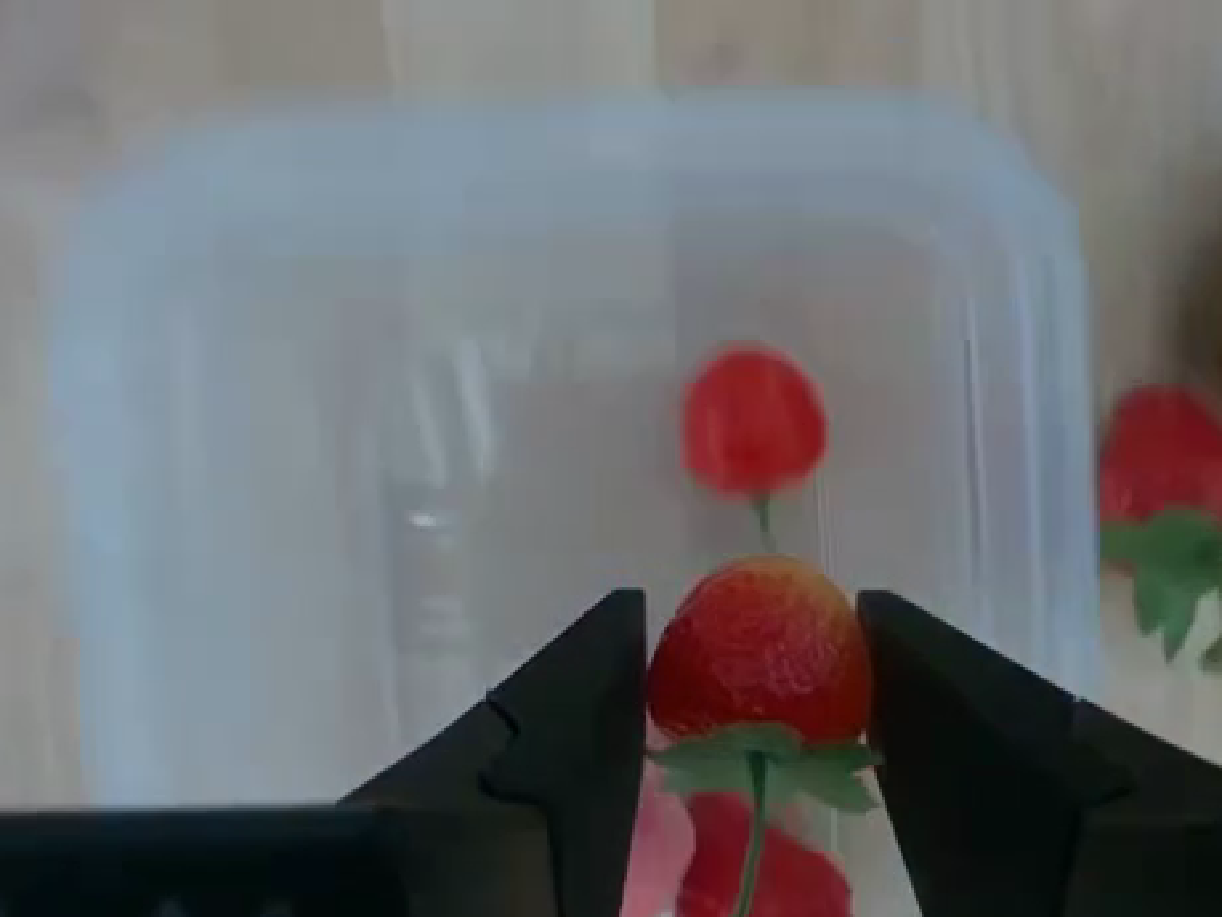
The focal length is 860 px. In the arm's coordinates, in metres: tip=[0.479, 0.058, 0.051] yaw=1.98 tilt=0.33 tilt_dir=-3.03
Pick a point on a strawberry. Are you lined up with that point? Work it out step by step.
Strawberry: pixel (753, 647)
Going straight down, the gripper lands at: (761, 636)
Offset right in the image ~ -0.004 m
Offset up in the image ~ 0.002 m
Image right, in the arm's axes = (cos(yaw), sin(yaw)) = (cos(1.98), sin(1.98)) = (-0.398, 0.917)
Image up, in the arm's axes = (-sin(yaw), cos(yaw)) = (-0.917, -0.398)
Move = offset right * image right + offset up * image up = -0.004 * (-0.398, 0.917) + 0.002 * (-0.917, -0.398) = (0.000, -0.004) m
Goal = tip + move = (0.479, 0.058) + (0.000, -0.004) = (0.479, 0.054) m
Length of the move = sqrt(0.000**2 + (-0.004)**2) = 0.004 m
Lined up (within 0.02 m)? 0.004 < 0.02, so yes
